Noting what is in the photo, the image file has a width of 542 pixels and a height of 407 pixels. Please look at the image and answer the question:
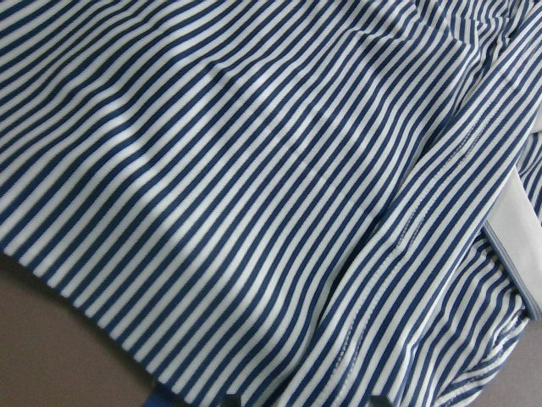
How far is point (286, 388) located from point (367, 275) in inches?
2.55

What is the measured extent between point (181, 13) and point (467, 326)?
0.719 ft

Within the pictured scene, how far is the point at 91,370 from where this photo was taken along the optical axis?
0.501 ft

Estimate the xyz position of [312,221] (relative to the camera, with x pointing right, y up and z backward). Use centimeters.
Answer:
(2.0, -1.0, -19.5)

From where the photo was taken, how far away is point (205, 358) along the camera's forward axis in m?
0.162

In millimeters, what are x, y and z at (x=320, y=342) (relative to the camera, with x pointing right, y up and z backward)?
(22, -64, -177)

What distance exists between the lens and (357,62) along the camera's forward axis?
0.232 m

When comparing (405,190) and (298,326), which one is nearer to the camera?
(298,326)

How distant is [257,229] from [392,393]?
0.097 meters

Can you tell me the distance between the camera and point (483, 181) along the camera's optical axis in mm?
227

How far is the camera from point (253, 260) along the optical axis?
175 mm

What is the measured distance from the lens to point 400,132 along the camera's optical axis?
0.228 meters

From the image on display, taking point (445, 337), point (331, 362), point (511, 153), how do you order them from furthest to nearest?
point (511, 153) > point (445, 337) > point (331, 362)

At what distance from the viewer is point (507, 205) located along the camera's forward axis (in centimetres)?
23.3

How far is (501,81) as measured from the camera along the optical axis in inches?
10.10

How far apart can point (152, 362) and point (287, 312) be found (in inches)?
2.36

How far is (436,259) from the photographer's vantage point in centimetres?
20.3

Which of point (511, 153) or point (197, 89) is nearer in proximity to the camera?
point (197, 89)

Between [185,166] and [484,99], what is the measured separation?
0.193 m

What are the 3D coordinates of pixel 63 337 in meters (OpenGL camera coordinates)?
(-0.081, -0.052, -0.152)

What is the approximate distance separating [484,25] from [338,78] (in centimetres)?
13.1

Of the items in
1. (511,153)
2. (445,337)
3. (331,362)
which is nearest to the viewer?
(331,362)
